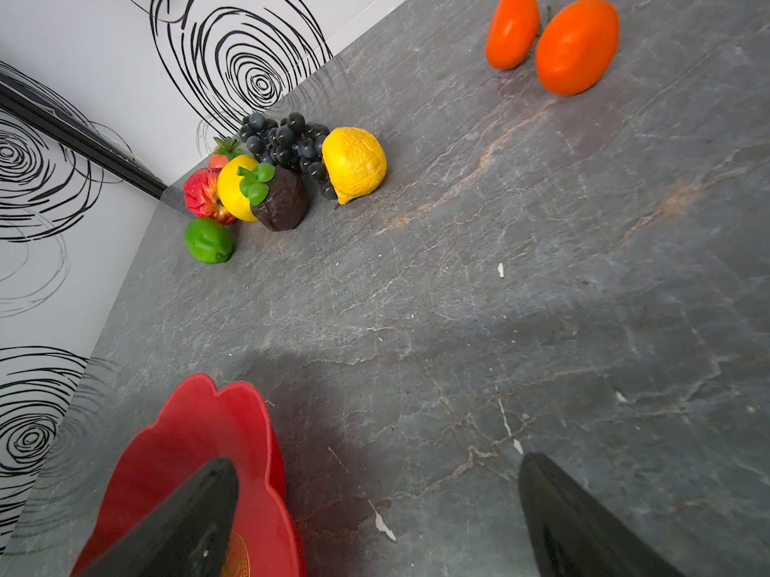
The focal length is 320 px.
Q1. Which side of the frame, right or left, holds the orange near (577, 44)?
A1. Right

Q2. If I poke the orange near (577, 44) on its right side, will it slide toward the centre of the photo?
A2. Yes

